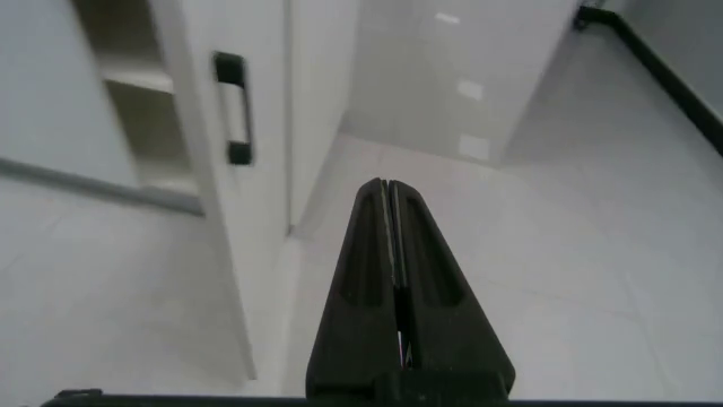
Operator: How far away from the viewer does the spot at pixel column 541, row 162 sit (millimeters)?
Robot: 1429
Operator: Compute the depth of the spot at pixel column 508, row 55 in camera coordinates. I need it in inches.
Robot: 43
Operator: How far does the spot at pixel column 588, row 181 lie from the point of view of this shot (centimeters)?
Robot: 139
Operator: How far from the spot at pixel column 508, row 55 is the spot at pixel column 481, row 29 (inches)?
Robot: 5
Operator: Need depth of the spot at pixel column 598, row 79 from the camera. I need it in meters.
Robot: 2.01
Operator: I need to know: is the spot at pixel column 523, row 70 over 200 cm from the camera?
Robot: No.
